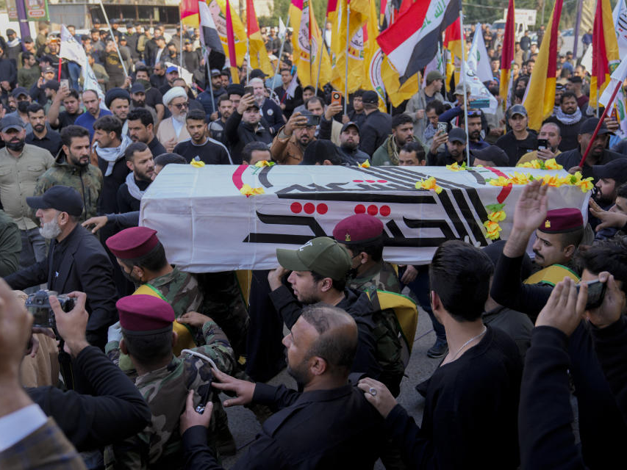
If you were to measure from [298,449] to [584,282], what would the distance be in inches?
45.4

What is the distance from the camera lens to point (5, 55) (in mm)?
15552

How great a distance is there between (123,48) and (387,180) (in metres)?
14.9

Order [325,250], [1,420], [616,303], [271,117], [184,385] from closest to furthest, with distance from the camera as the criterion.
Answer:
[1,420] → [616,303] → [184,385] → [325,250] → [271,117]

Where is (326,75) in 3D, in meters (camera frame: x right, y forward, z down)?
(0.22, 10.31, -2.68)

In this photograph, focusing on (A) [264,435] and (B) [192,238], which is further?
(B) [192,238]

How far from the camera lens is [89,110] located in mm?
8657

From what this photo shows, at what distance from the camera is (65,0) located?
104ft

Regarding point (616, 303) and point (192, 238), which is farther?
point (192, 238)

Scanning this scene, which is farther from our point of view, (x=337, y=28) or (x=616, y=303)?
(x=337, y=28)

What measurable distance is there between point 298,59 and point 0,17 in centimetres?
2333

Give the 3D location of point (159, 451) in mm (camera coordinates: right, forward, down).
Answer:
(-645, 2594, 909)

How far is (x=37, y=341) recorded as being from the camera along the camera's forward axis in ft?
9.44

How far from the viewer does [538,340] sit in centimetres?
186

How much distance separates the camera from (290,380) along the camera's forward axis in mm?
4975

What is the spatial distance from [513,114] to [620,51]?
149 cm

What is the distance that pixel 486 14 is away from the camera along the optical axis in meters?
42.7

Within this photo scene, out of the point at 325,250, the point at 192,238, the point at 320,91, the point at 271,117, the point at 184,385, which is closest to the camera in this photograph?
the point at 184,385

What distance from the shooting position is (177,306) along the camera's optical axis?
3704 millimetres

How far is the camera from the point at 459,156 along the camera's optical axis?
23.1 ft

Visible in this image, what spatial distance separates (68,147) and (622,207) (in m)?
4.77

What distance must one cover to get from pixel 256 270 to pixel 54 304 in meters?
2.20

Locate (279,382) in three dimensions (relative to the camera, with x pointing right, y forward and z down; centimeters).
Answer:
(-27, 495, 118)
